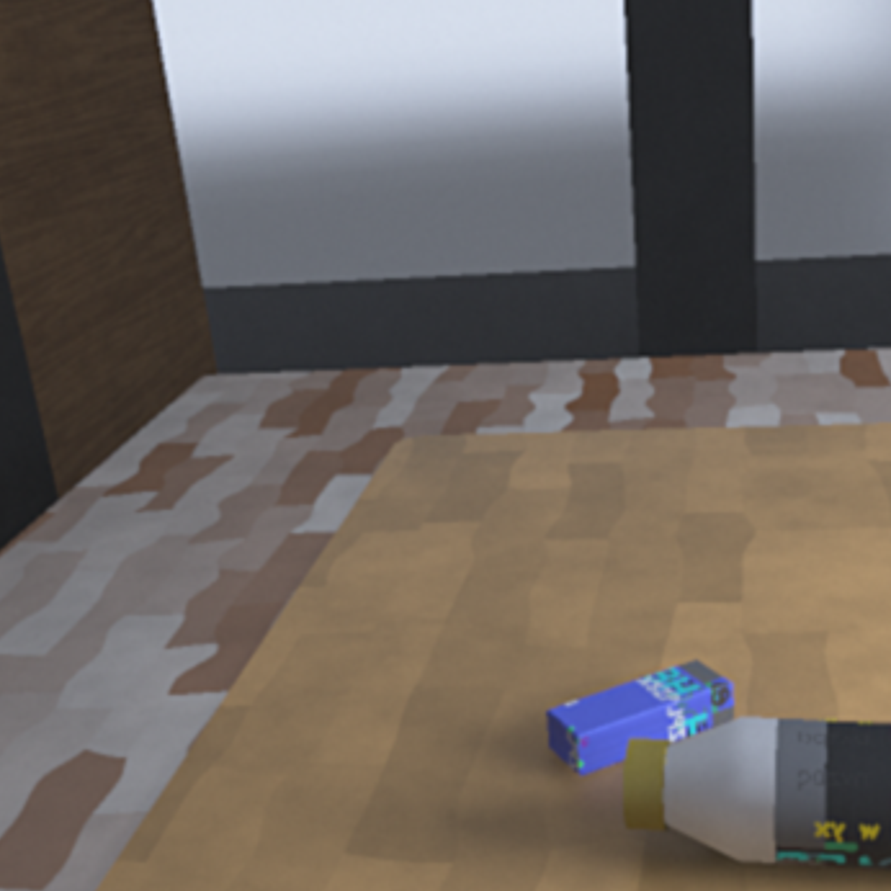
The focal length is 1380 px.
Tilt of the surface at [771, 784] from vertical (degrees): 38
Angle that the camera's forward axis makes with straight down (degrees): 71
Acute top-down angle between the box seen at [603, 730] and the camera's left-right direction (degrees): 25
